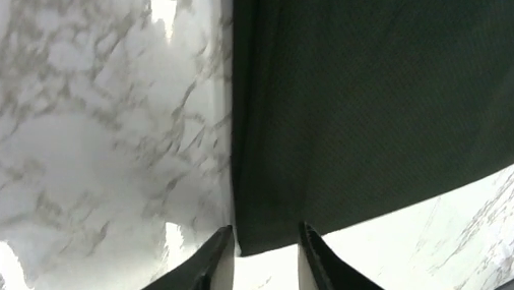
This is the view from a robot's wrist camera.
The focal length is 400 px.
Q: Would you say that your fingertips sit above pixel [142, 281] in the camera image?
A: yes
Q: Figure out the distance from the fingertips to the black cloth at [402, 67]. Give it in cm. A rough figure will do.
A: 8cm
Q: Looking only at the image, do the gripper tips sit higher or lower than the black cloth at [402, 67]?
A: lower
